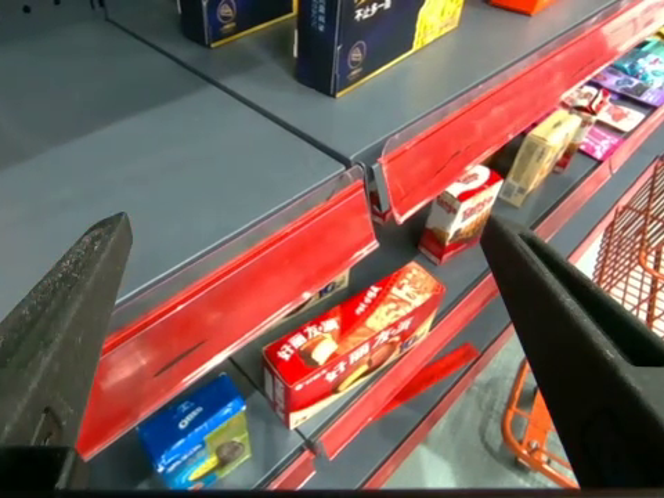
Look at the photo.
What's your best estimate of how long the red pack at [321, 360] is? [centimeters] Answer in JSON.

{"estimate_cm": 24.4}

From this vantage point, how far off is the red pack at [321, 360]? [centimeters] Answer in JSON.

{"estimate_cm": 49.0}

